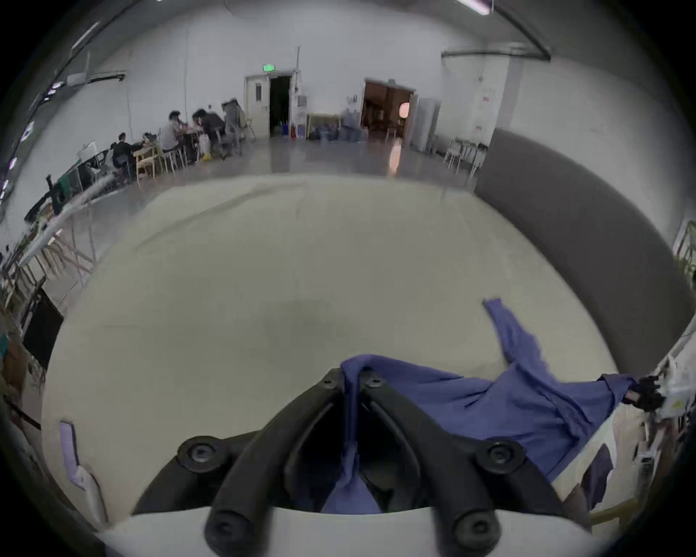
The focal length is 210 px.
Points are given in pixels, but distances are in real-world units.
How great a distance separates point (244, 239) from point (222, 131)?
414.2 centimetres

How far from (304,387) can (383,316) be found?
20.2 cm

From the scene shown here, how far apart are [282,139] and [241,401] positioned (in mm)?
6596

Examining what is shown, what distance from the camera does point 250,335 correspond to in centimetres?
33.9

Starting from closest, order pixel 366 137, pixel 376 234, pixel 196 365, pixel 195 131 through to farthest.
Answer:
pixel 196 365, pixel 376 234, pixel 195 131, pixel 366 137

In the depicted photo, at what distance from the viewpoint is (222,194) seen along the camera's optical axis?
2.410 ft

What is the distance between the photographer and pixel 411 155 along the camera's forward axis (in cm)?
492.1

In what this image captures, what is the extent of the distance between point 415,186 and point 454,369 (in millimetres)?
987

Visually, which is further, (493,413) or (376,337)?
(376,337)

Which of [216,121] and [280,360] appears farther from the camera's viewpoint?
[216,121]

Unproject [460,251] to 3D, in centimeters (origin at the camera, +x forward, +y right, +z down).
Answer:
(61.1, 36.9, -9.1)

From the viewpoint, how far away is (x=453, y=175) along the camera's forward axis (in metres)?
3.987

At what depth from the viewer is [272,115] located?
4833mm

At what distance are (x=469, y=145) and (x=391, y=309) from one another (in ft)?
19.818

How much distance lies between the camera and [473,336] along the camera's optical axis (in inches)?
15.19

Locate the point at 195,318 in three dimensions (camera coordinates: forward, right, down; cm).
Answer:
(33.9, -30.8, 8.1)

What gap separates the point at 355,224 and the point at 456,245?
0.349 m

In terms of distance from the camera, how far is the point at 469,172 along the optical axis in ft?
15.708

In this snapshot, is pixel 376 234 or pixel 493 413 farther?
pixel 376 234

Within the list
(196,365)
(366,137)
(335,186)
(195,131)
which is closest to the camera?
(196,365)

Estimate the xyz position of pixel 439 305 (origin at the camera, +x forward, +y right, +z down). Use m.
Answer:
(0.438, 0.206, 0.060)

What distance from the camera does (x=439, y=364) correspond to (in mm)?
338

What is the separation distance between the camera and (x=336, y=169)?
285.1cm
